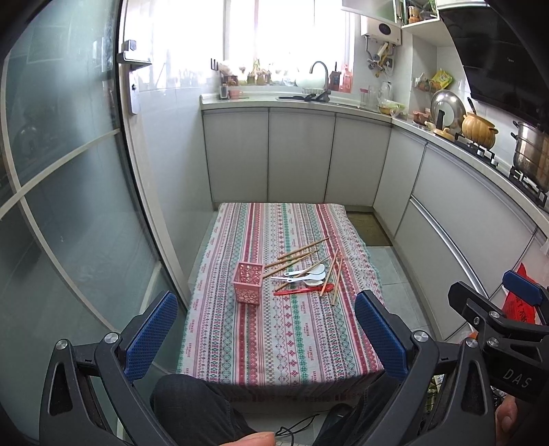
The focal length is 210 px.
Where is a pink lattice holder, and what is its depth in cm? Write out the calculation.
Pixel: (248, 274)
Edge pixels: (245, 303), (249, 262)
Size in the image = √((249 − 245)² + (303 − 262)²) = 41 px
Actual size ≈ 11.9 cm
Distance from the camera = focal length × actual size ÷ size in the image = 210 × 11.9 ÷ 41 = 61.0 cm
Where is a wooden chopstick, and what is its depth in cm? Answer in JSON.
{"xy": [313, 243], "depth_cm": 80.2}
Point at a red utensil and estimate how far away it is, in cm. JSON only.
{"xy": [330, 285], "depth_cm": 63.8}
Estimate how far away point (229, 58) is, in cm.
133.9
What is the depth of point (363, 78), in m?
1.314
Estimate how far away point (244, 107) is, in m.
1.087
